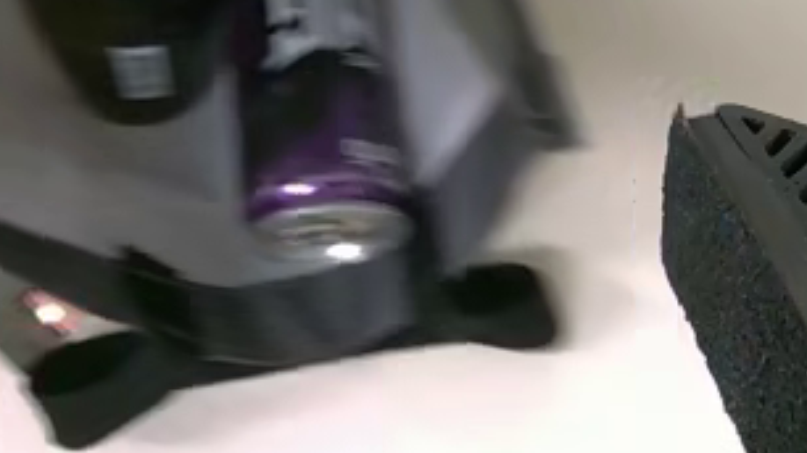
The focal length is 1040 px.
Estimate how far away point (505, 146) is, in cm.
32.5
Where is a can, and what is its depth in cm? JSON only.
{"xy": [325, 180], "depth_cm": 32.0}
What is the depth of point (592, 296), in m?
0.350
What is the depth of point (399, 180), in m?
0.328
